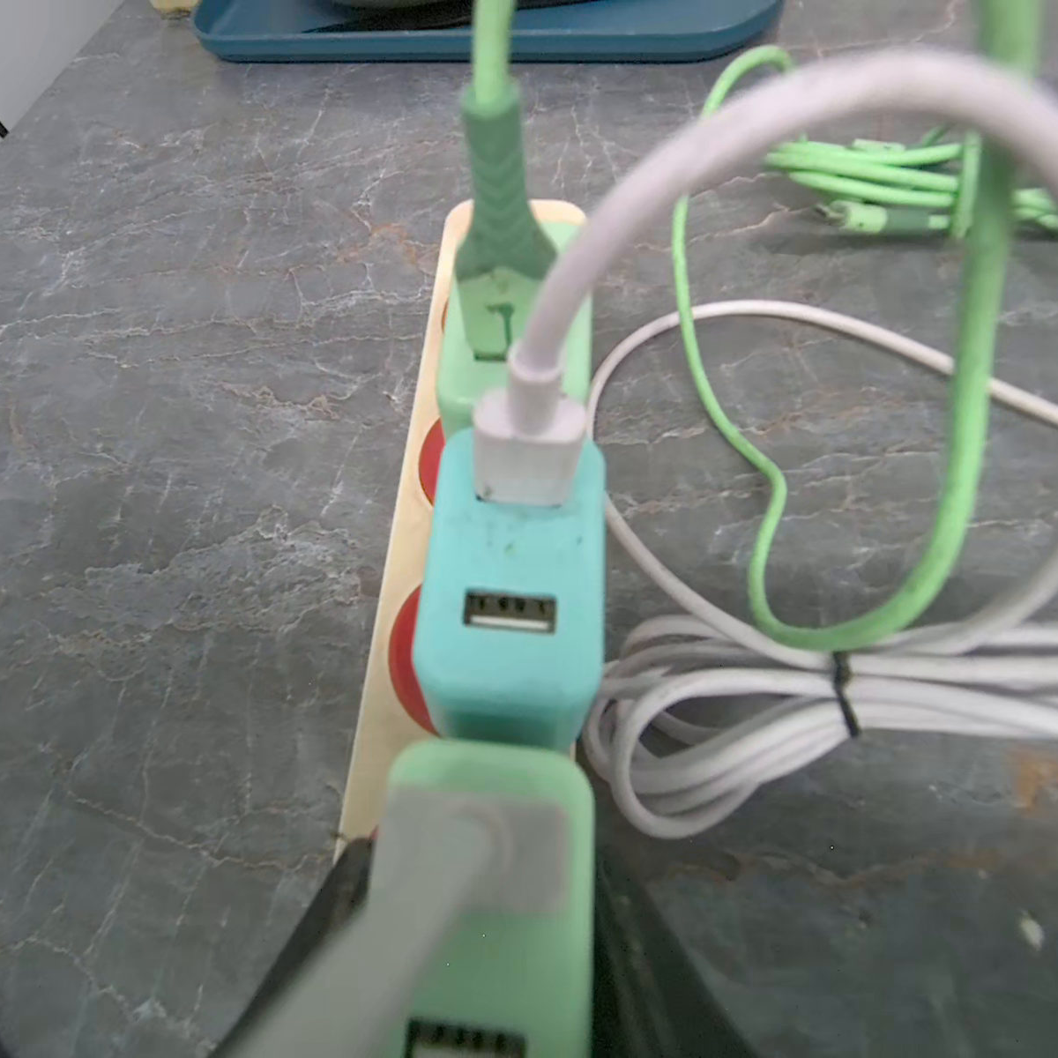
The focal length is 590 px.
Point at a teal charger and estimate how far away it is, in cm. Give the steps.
Pixel: (510, 660)
Edge pixels: (425, 578), (604, 601)
Span in the image = √((604 - 425)² + (601 - 578)²) = 180 px
Physical span ≈ 2.4 cm
Distance = focal length · physical span / span in the image = 590 · 2.4 / 180 = 7.9 cm
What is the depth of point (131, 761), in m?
0.164
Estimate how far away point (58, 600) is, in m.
0.192
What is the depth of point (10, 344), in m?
0.254
